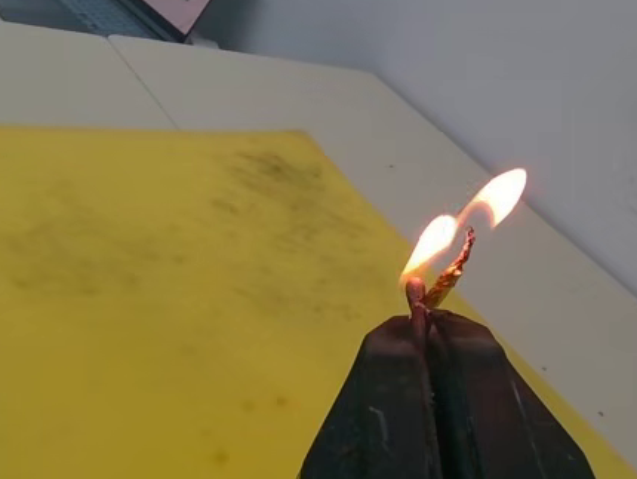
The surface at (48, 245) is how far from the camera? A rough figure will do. 33 cm
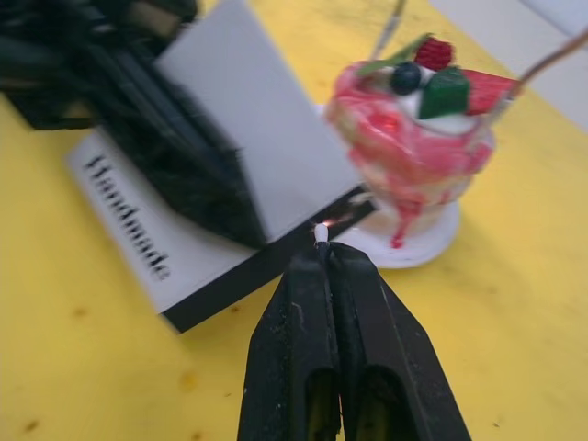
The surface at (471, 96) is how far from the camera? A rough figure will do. 16 cm
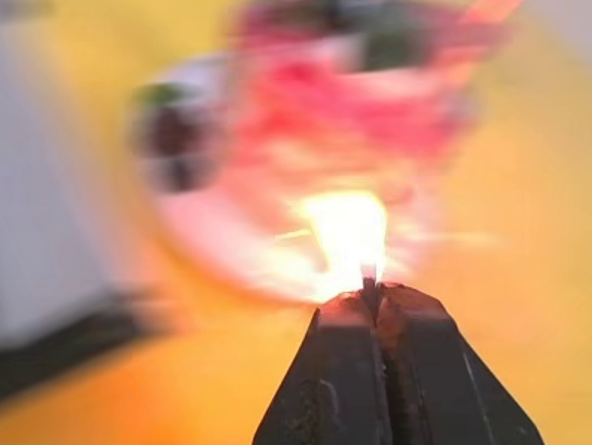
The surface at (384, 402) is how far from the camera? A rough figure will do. 7 cm
